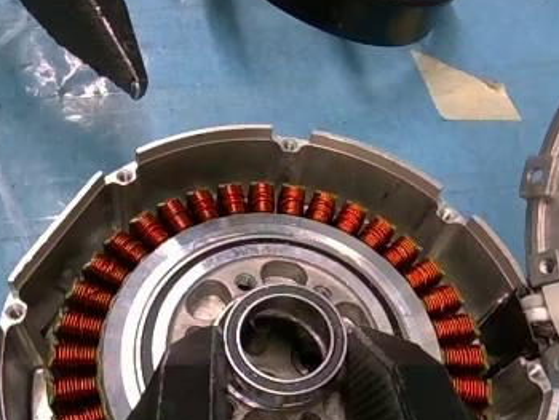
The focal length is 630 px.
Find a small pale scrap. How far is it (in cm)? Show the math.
Pixel: (465, 96)
Edge pixels: (426, 83), (518, 119)
Span in the image = sqrt((518 - 426)^2 + (119 - 83)^2) = 99 px
Actual span: about 2.9 cm
Depth = focal length * actual span / span in the image = 630 * 2.9 / 99 = 18.5 cm
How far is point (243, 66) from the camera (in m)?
0.188
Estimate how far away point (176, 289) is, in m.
0.112
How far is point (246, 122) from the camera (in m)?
0.177
